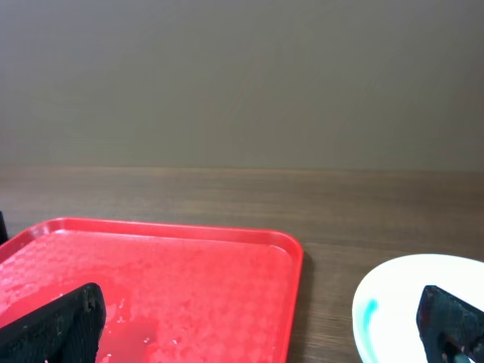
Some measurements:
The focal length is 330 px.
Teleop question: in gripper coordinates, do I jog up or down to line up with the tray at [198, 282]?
Down
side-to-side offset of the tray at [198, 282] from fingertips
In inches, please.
Left: 2.8 in
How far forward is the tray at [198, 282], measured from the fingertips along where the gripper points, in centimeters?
21.3 cm
